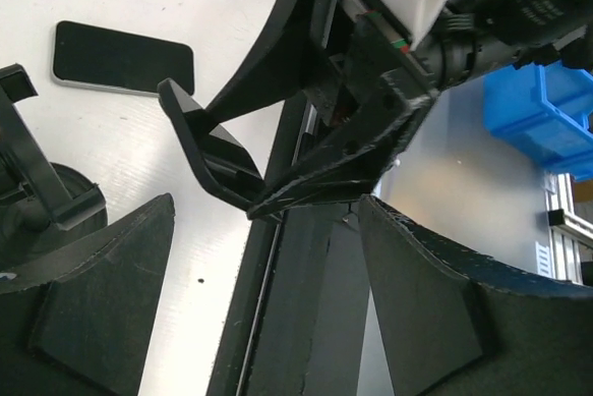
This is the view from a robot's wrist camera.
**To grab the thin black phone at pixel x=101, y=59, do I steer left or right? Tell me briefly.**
That's left.

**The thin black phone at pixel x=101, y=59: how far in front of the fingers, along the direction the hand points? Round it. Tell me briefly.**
Close to 26 centimeters.

